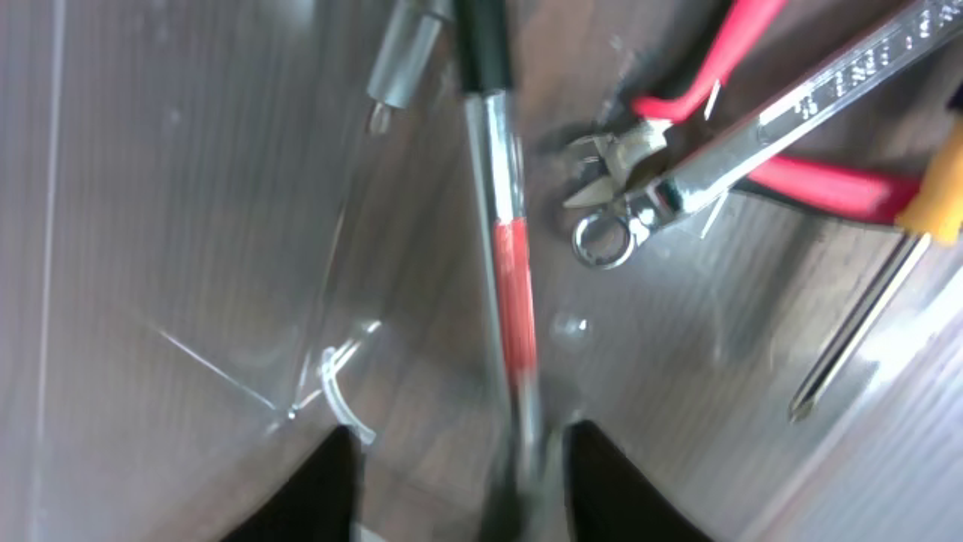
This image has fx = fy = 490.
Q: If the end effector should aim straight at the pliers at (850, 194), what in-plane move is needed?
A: Shift 0.084 m right and 0.039 m up.
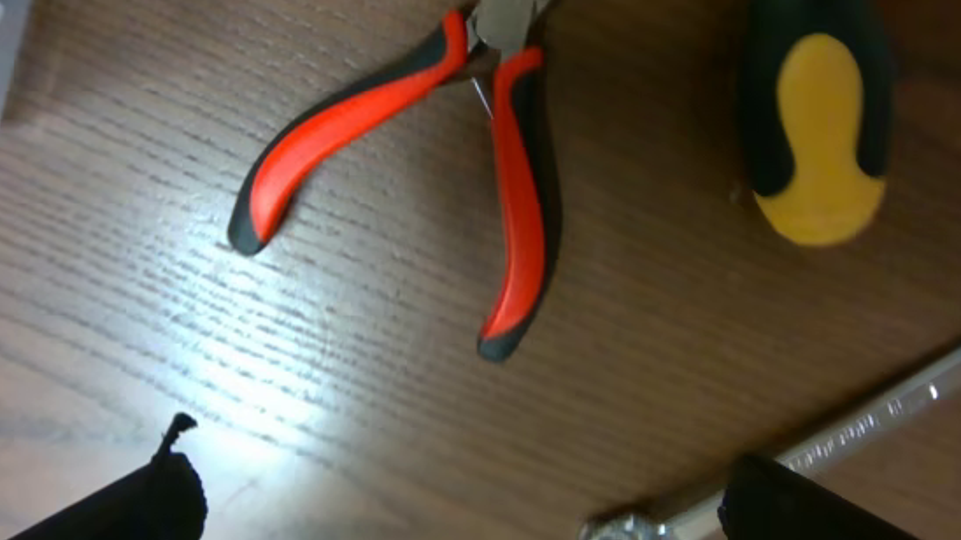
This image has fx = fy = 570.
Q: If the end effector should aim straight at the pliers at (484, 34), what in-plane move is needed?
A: Shift 0.006 m right and 0.071 m up.
